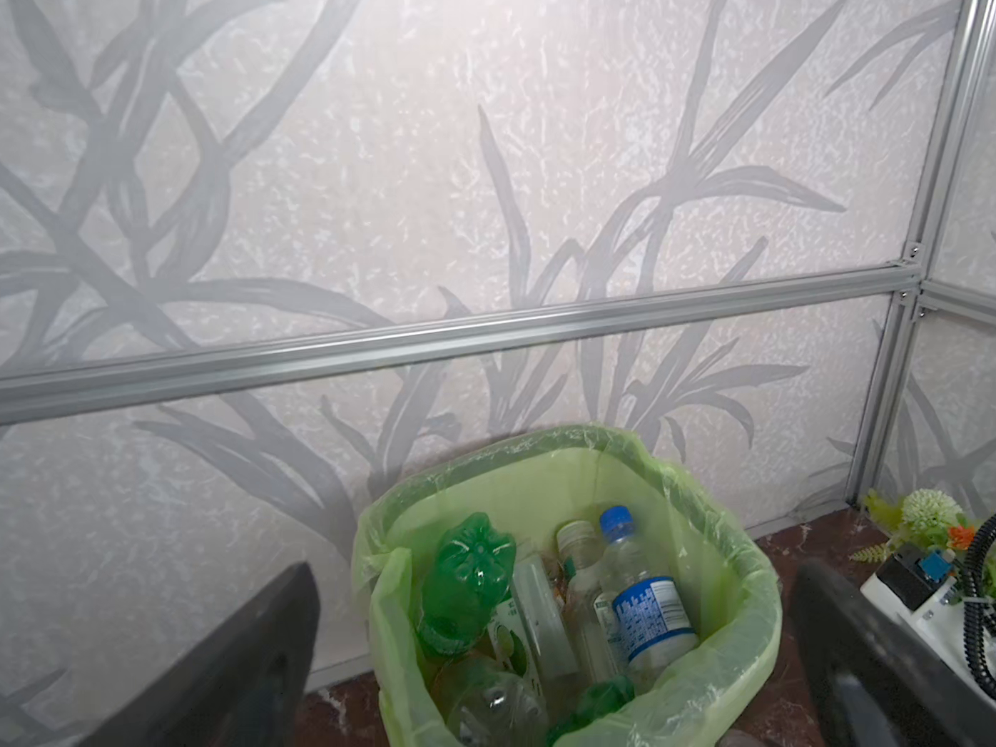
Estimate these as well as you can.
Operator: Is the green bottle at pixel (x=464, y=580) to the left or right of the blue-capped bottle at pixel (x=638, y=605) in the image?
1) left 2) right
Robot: 1
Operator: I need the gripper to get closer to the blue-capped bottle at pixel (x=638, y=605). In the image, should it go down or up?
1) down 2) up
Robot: 1
